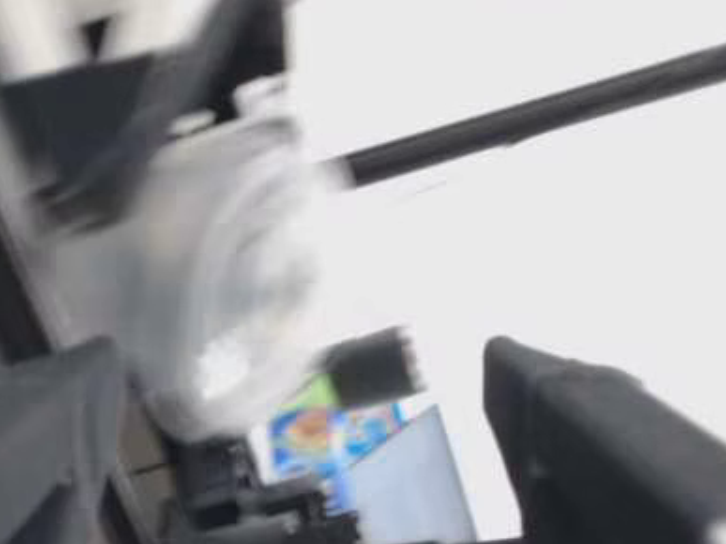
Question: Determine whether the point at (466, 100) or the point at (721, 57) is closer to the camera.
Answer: The point at (721, 57)

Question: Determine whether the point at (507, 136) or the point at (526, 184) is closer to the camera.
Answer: The point at (507, 136)

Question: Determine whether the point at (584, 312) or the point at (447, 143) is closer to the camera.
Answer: The point at (447, 143)

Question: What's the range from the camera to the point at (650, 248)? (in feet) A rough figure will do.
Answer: ~6 ft

